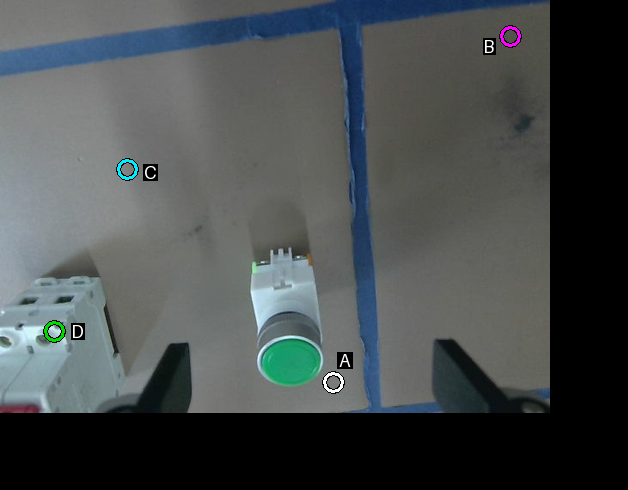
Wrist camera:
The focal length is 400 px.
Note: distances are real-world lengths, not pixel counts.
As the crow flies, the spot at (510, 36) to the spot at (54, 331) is 0.237 m.
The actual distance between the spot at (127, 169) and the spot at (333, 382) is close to 0.174 m.
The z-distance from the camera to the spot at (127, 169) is 0.192 m.
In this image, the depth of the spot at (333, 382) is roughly 0.245 m.
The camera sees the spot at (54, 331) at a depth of 0.175 m.
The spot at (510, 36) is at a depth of 0.171 m.
